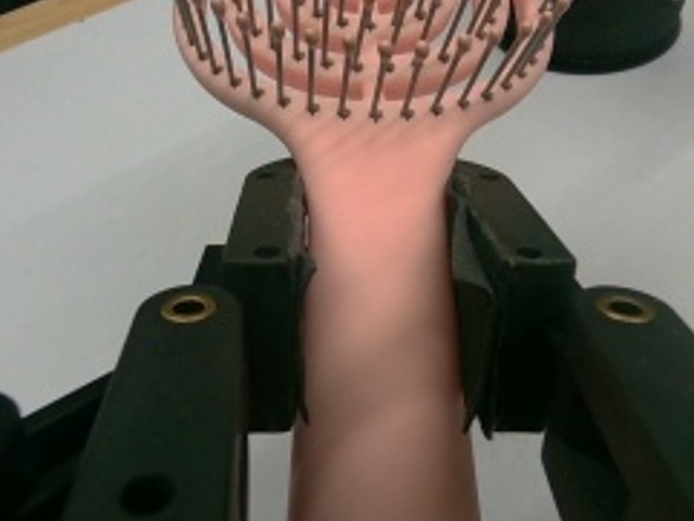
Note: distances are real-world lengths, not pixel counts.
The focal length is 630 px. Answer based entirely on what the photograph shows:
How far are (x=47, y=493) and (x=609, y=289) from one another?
0.070m

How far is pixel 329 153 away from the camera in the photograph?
10.4 cm

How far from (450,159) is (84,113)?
0.816ft

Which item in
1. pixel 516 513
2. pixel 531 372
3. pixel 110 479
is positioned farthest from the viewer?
pixel 516 513

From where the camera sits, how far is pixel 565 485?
3.17 inches

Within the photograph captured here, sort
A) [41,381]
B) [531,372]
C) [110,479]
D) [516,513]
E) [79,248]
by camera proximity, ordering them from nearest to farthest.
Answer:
[110,479] < [531,372] < [516,513] < [41,381] < [79,248]

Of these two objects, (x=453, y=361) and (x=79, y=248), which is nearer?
(x=453, y=361)

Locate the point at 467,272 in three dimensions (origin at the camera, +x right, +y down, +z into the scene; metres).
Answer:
(0.017, 0.002, 0.088)

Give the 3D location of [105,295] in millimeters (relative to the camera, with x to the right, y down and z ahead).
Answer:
(-86, 12, 221)

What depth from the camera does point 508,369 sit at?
82mm

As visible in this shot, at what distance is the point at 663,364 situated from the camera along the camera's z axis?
68 millimetres

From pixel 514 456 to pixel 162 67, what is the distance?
257 mm

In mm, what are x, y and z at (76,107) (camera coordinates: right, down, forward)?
(-135, -76, 305)

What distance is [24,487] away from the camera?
6.3cm

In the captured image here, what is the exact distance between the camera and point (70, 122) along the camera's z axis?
0.296 metres

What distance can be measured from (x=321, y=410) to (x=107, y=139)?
0.768ft

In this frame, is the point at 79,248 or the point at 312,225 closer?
the point at 312,225

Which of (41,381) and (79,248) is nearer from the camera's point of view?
(41,381)

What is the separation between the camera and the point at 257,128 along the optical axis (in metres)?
0.275

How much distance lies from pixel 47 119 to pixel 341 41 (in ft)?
0.805

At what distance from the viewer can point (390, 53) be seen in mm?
103

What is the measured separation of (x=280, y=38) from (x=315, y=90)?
10 mm

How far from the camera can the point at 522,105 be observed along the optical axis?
264mm
